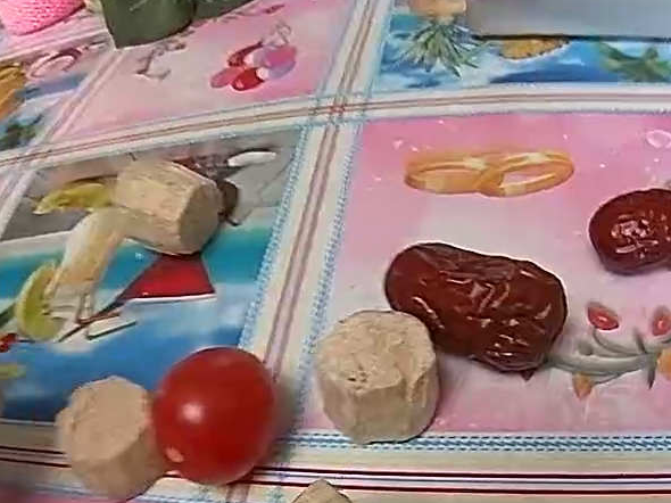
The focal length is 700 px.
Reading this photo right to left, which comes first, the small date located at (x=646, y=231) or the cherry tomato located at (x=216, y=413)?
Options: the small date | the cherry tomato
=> the small date
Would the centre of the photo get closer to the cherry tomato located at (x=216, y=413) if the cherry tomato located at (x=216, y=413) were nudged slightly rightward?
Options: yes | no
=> yes
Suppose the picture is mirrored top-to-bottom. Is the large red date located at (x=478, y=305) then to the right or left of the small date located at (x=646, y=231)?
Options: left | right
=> left
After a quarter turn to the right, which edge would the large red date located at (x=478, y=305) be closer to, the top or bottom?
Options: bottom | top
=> bottom
